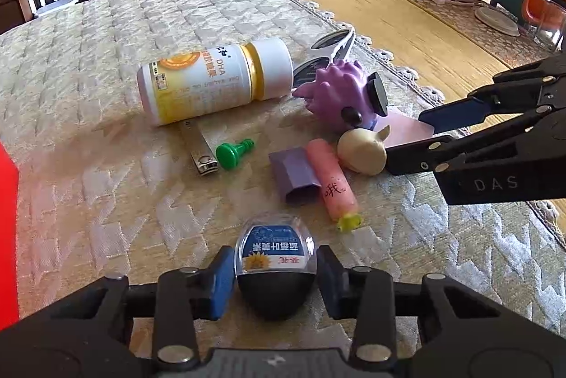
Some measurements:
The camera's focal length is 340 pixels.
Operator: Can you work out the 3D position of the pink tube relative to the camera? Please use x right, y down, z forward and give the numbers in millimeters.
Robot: (36, 17, 175)
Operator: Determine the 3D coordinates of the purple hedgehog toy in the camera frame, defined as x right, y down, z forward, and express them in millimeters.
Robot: (42, -45, 196)
